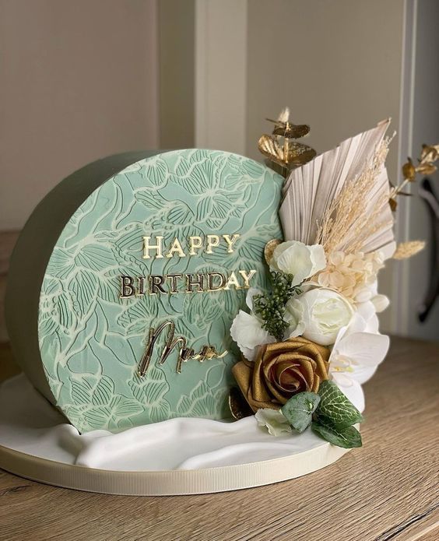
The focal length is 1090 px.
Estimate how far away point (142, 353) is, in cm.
76.8
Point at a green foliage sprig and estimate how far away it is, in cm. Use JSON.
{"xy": [325, 415], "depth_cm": 76.7}
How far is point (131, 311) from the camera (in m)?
0.76
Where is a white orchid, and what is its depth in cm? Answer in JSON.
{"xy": [357, 355], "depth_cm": 81.1}
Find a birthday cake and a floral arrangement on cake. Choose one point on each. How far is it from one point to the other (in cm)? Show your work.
Birthday cake: pixel (208, 286), depth: about 78.8 cm
Floral arrangement on cake: pixel (321, 286), depth: about 79.1 cm
Gap across the image: about 8.1 cm
Depth gap = 79.1 - 78.8 = 0.3 cm
Straight-line distance = sqrt(gap across the image^2 + depth gap^2) = sqrt(8.1^2 + 0.3^2) = 8.1 cm
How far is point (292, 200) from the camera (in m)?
0.81
